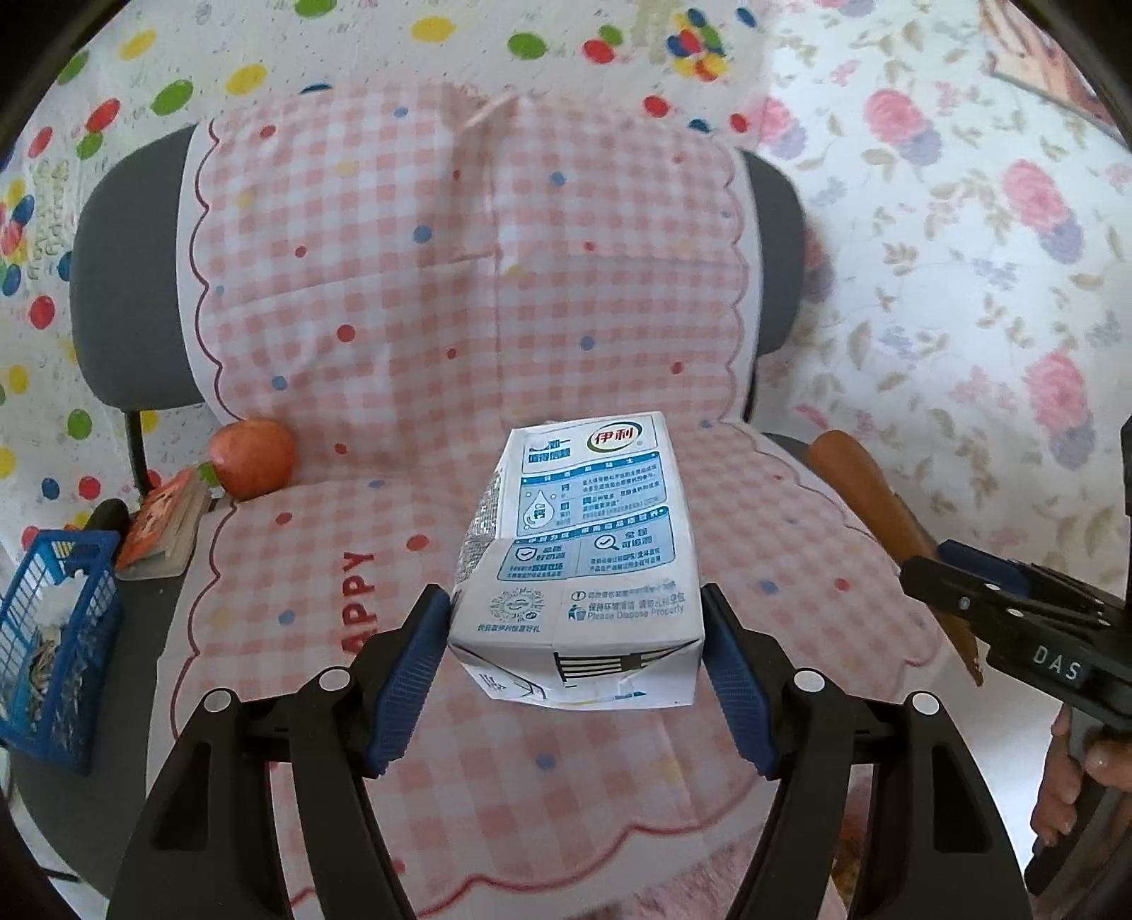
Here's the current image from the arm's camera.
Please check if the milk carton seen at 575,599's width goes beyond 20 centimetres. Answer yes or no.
No.

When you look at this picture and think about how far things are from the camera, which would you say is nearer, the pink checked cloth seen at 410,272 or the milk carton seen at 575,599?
milk carton

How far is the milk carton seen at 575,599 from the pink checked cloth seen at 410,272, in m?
0.294

